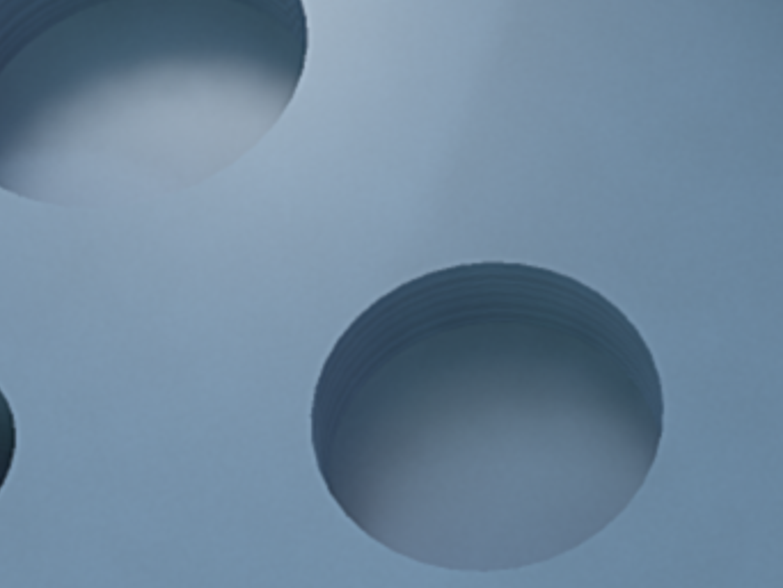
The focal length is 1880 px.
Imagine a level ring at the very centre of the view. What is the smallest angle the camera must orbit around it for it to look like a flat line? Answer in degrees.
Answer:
56 deg
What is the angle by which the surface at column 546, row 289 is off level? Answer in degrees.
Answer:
90 deg
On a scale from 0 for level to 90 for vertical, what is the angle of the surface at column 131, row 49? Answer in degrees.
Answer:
0 deg
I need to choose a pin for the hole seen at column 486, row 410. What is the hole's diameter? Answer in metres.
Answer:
0.04 meters
